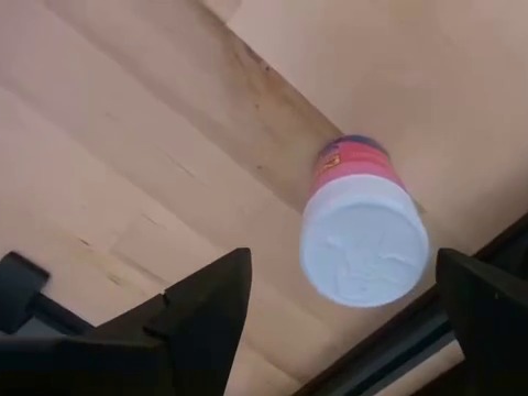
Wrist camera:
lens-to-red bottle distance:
10 cm.
